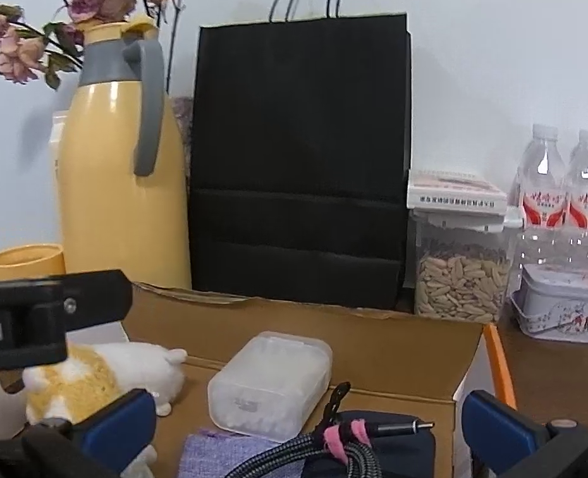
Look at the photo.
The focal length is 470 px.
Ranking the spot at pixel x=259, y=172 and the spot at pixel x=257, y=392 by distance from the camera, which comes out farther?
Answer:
My answer is the spot at pixel x=259, y=172.
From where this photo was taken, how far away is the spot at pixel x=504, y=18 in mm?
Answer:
That's 502 mm.
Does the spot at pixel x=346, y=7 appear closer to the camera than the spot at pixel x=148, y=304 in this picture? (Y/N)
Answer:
N
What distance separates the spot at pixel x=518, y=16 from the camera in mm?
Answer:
About 496 mm.
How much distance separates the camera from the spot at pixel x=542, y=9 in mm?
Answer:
About 483 mm from the camera.
